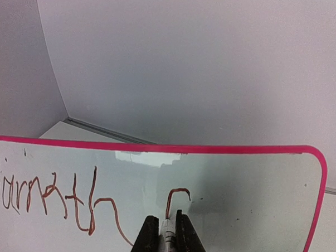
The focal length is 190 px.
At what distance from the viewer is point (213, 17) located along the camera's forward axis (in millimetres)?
318

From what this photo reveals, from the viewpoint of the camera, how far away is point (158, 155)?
13.8 cm

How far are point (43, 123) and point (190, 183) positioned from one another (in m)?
0.71

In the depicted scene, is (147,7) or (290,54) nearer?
(290,54)

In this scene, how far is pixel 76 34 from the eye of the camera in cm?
48.4

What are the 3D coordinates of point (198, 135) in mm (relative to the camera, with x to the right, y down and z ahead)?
(79, 24, 502)

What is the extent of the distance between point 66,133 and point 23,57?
1.050 feet

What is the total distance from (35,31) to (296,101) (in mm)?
806

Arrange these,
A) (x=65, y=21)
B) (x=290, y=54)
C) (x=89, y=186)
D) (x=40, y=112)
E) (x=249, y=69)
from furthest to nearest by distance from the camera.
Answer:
(x=40, y=112), (x=65, y=21), (x=249, y=69), (x=290, y=54), (x=89, y=186)

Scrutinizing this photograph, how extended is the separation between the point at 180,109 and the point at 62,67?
17.92 inches

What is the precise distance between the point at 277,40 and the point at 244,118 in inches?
7.35

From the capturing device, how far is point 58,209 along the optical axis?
0.15 meters

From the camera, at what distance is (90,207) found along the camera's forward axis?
0.486 feet

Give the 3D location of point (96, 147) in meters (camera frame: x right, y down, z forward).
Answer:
(-0.057, 0.017, 0.145)

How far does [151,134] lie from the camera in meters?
0.58

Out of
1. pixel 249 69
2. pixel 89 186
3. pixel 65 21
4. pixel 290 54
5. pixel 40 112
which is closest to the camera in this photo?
pixel 89 186

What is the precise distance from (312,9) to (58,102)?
0.84m

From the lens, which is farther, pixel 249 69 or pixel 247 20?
pixel 249 69

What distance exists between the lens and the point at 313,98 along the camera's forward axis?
309mm

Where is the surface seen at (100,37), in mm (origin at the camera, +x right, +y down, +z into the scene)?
(-180, -237, 457)

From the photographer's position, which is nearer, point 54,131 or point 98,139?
point 98,139

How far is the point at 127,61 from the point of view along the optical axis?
0.47 metres

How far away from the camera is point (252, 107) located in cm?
38.8
